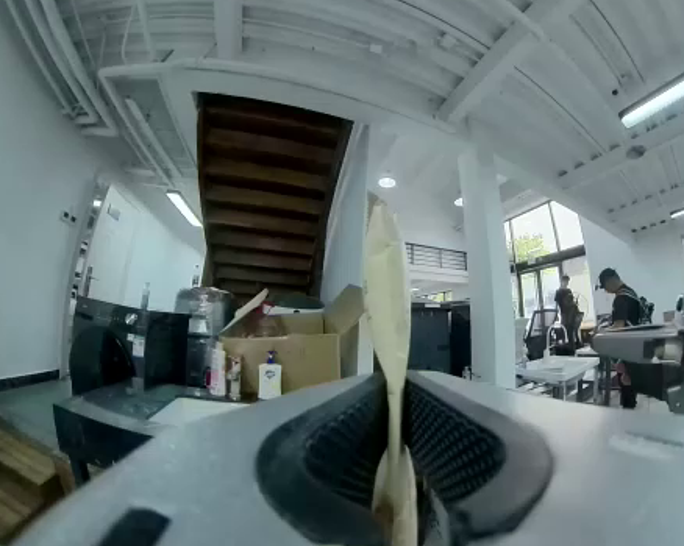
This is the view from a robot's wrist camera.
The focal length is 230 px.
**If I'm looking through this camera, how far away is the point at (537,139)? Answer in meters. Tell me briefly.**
Looks like 1.61 m.

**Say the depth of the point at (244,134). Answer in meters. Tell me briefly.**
That's 1.83 m.

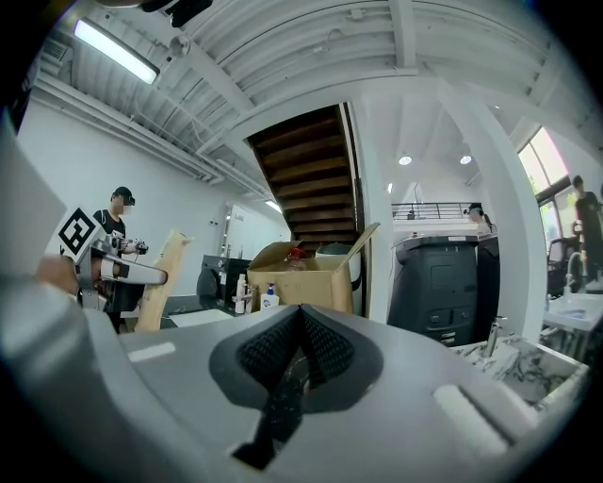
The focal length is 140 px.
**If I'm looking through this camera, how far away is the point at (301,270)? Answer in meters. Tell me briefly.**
Looks like 1.01 m.

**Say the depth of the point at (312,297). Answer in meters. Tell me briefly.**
That's 0.60 m.

